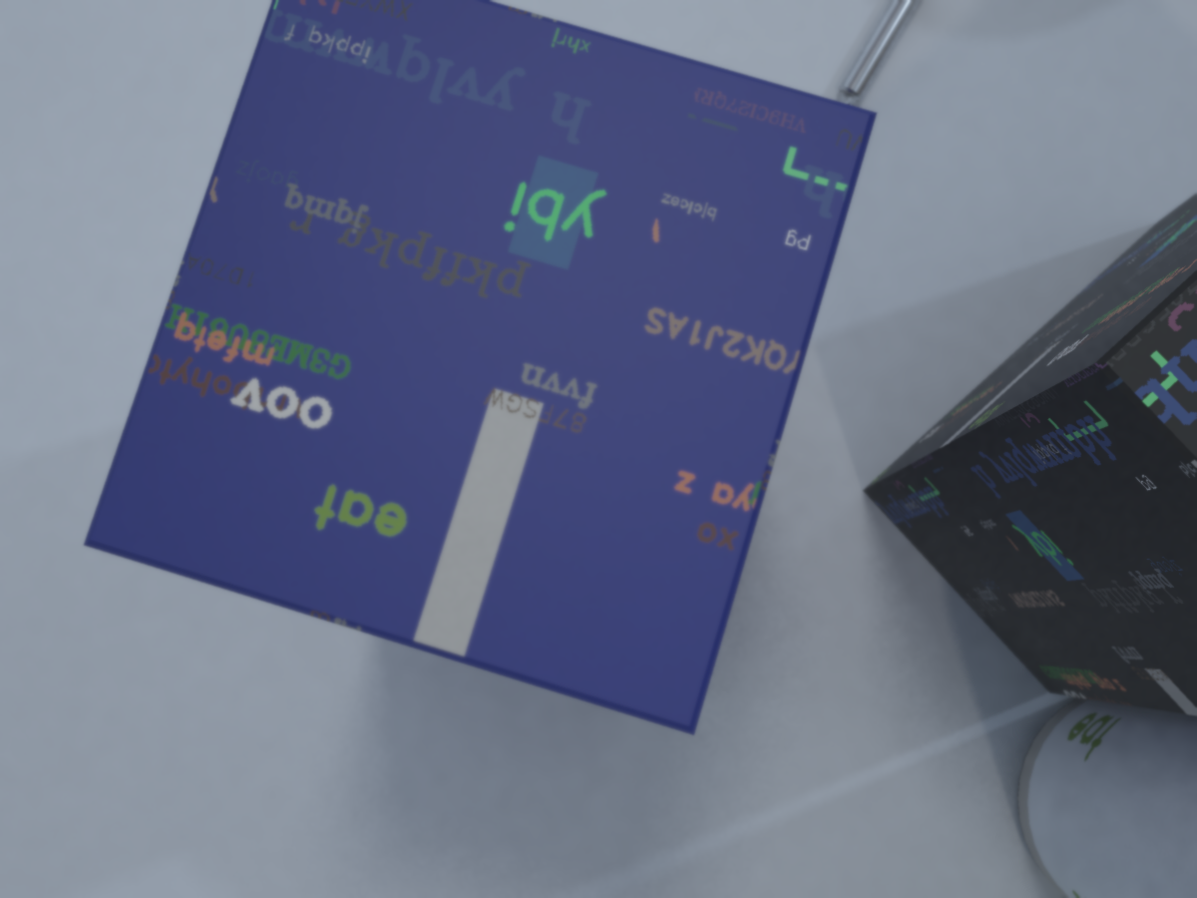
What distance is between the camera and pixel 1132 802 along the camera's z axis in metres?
0.266

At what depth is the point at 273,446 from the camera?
154mm

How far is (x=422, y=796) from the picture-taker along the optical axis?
0.343 meters

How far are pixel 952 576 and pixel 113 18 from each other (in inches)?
9.61

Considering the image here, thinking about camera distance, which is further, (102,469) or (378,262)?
(102,469)

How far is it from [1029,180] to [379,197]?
0.794 ft

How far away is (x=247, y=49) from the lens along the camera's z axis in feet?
1.198

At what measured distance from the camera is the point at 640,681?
15.1 centimetres

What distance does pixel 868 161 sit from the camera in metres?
0.360

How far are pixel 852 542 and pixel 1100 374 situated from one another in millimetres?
170

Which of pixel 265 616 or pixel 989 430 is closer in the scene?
pixel 989 430

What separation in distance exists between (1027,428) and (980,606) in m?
0.126

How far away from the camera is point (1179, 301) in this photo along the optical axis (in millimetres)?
181

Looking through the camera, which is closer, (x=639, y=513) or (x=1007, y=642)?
(x=639, y=513)

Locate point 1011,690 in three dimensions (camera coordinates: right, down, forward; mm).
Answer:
(96, 56, 345)

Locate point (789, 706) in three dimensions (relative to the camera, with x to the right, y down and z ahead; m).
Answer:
(0.045, 0.060, 0.345)

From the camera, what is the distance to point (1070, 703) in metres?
0.338
